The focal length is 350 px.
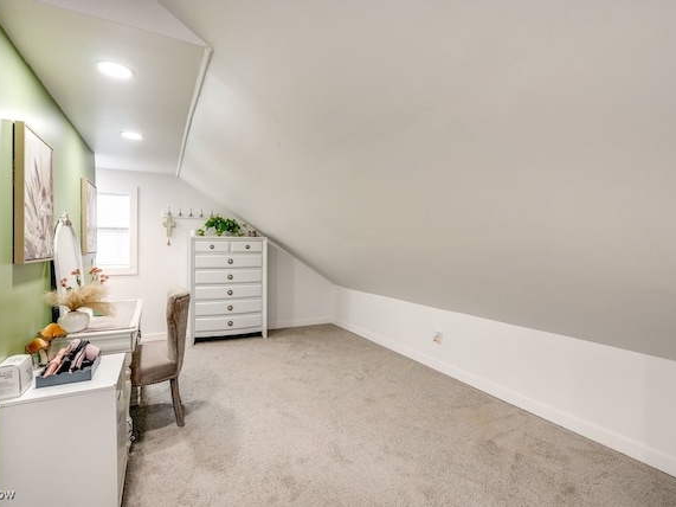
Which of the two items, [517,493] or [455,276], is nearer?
[517,493]

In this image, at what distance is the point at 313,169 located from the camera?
86.0 inches

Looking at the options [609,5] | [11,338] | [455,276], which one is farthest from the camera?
[455,276]

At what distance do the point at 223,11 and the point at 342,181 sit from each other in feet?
3.49

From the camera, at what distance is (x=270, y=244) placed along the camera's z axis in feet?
17.0

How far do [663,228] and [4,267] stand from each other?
102 inches

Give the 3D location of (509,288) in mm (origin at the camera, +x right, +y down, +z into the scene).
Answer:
(1115, 227, 2296)

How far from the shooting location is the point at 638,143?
101 centimetres

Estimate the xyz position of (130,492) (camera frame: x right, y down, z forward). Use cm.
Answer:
(-104, 120, 171)

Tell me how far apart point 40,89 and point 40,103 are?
8 centimetres

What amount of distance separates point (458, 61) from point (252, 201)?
115 inches

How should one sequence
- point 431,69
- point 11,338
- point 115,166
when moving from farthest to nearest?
point 115,166 → point 11,338 → point 431,69

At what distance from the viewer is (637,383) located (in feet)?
6.94

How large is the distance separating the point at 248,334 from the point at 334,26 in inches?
167

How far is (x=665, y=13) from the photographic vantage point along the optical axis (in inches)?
28.5

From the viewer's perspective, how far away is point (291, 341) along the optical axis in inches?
176

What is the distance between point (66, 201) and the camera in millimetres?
2396

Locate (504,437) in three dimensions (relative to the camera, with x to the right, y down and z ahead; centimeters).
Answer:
(108, 120, 229)

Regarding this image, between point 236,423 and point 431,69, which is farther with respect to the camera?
point 236,423

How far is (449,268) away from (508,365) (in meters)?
1.03

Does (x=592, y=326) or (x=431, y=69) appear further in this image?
(x=592, y=326)

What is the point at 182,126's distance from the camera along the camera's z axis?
103 inches

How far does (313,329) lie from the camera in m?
5.10
